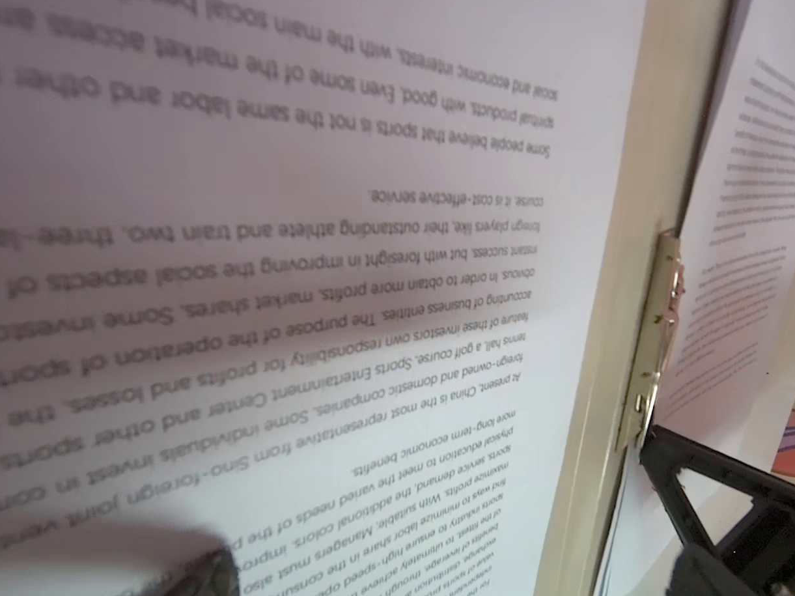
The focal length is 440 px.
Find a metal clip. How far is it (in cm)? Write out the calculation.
Location: (660, 320)
Endpoints: (634, 444), (676, 237)
Size in pixels = √((676 − 634)² + (444 − 237)²) = 211 px
Real size ≈ 9.4 cm
Distance = focal length × real size ÷ size in pixels = 440 × 9.4 ÷ 211 = 19.6 cm
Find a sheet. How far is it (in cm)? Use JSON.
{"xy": [217, 193], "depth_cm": 7.4}
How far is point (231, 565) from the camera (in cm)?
9.4
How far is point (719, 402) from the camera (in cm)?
30.6
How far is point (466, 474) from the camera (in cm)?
14.0
